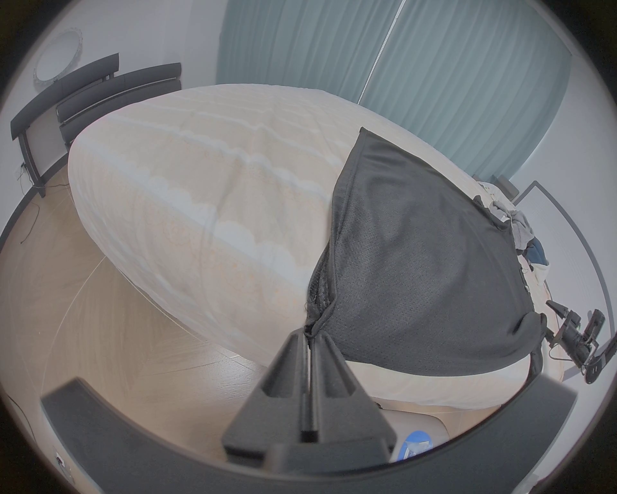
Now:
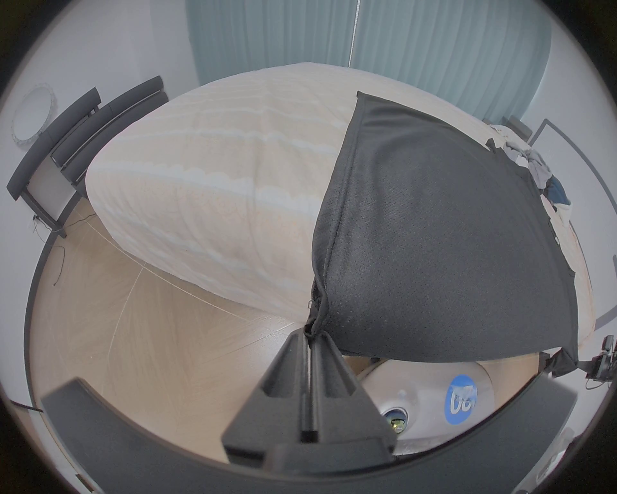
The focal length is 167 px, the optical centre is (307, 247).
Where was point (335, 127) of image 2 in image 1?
[328, 163]
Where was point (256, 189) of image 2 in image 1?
[217, 222]
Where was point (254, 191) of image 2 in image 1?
[214, 224]
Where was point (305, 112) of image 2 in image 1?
[301, 139]
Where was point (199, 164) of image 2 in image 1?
[167, 173]
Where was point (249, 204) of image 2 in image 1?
[204, 239]
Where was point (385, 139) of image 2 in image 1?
[379, 188]
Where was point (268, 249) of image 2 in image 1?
[218, 297]
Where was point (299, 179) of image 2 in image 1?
[269, 221]
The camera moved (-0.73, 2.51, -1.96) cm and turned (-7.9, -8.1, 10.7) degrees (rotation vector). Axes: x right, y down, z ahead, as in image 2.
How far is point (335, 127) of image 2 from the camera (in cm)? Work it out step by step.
Same point in image 1: (328, 163)
Lens distortion: too large to triangulate
Depth by eye ≈ 17.9 cm
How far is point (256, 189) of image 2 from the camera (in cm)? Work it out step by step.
Same point in image 1: (217, 222)
Lens distortion: too large to triangulate
Depth by eye ≈ 12.4 cm
